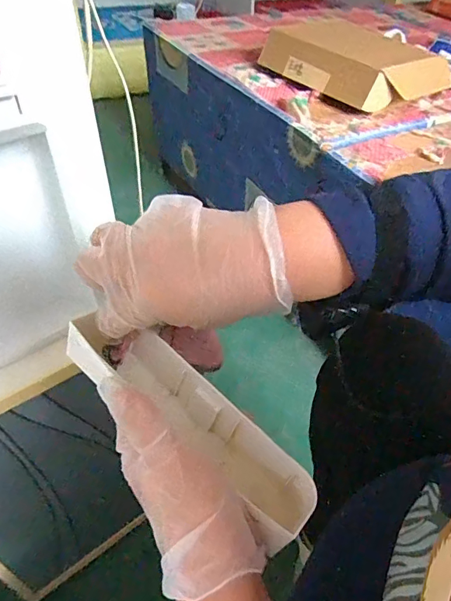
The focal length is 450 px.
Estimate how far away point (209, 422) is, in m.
0.296
